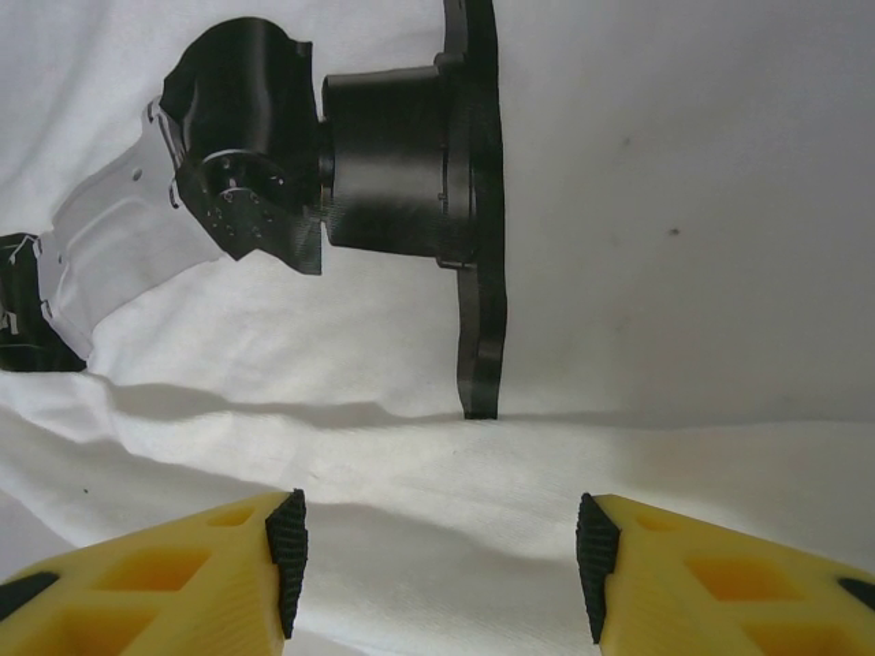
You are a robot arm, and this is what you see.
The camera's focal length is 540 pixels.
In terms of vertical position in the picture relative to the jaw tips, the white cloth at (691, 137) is further up.
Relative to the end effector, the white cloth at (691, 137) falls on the right.
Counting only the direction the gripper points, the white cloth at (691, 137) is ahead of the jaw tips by 1.0 inches.
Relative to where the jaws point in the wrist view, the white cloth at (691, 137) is 2.4 inches up.
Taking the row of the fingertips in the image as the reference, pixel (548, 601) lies below it.
